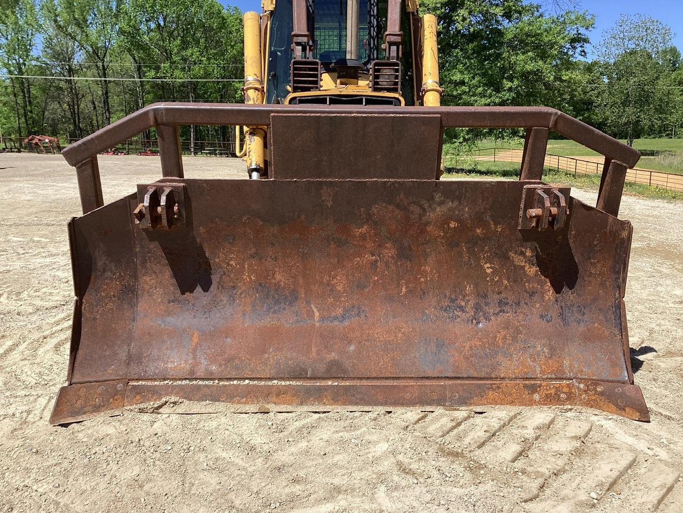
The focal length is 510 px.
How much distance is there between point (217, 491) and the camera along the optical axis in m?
1.97

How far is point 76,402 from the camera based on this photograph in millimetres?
2434

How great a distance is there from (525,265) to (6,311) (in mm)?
4020

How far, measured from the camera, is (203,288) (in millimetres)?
2684

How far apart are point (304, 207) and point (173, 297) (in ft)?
2.75

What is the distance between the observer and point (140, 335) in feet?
8.48

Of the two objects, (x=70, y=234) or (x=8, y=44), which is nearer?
(x=70, y=234)

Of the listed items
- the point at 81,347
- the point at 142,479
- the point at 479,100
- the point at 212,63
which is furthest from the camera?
the point at 212,63

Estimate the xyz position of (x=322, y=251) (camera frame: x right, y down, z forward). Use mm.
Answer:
(-104, -24, 2699)

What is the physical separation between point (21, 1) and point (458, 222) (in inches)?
1817

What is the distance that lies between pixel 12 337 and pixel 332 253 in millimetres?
2518

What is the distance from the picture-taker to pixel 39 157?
2867 cm

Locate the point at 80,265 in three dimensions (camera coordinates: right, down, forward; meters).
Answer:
(-1.32, 0.04, 2.56)

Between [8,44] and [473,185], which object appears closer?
[473,185]

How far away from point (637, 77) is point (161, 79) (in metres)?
31.2

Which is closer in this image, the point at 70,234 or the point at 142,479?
the point at 142,479

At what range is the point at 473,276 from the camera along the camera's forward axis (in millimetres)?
2723

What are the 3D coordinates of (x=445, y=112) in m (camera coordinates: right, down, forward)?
(0.51, -0.71, 2.50)

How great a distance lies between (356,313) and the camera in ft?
8.84

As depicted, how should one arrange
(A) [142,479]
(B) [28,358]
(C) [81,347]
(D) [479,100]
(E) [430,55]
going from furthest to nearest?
(D) [479,100] → (E) [430,55] → (B) [28,358] → (C) [81,347] → (A) [142,479]

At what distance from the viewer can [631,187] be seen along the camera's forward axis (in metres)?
15.7

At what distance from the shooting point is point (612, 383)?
254 centimetres

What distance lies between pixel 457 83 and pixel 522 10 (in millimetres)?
3561
